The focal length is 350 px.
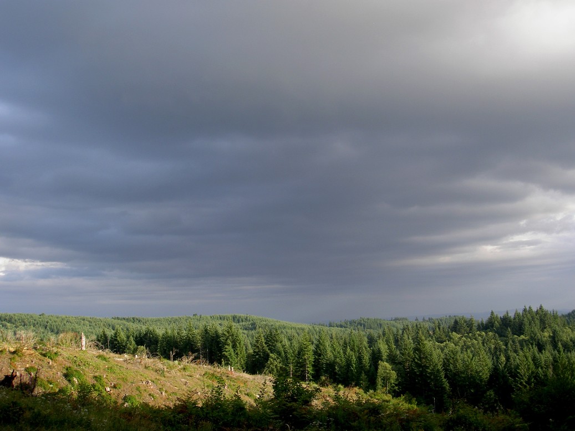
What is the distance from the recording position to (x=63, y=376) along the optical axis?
866 inches

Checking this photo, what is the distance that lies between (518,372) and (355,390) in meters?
26.7

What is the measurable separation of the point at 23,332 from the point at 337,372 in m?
64.0

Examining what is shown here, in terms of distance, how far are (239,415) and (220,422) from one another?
88 cm

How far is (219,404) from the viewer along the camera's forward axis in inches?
650

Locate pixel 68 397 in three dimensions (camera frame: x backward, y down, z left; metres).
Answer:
(-16.91, 8.76, 10.54)

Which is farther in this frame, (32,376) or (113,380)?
(113,380)

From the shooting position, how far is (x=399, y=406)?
750 inches

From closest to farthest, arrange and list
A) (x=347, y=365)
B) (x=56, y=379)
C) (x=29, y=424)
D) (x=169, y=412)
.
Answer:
1. (x=29, y=424)
2. (x=169, y=412)
3. (x=56, y=379)
4. (x=347, y=365)

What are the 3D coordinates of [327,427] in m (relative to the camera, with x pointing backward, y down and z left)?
(-15.42, 9.33, -1.78)

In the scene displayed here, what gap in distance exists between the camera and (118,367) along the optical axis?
27391 millimetres

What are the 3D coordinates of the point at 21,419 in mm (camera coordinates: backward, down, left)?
(-12414, 7219, 9384)

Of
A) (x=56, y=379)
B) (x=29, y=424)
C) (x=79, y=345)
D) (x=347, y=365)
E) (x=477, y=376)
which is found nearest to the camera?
(x=29, y=424)

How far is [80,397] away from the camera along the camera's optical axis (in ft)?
56.1

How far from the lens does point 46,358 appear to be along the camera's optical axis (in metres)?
22.8

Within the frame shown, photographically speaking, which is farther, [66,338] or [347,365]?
[347,365]

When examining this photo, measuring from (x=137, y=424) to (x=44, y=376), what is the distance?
34.9 feet

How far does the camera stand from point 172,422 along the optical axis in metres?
15.7

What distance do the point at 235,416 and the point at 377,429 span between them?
6.31 m

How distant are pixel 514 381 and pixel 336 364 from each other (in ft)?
108

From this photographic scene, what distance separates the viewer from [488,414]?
18.1 meters

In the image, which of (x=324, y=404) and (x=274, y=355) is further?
(x=274, y=355)

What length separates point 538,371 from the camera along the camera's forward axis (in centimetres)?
5434
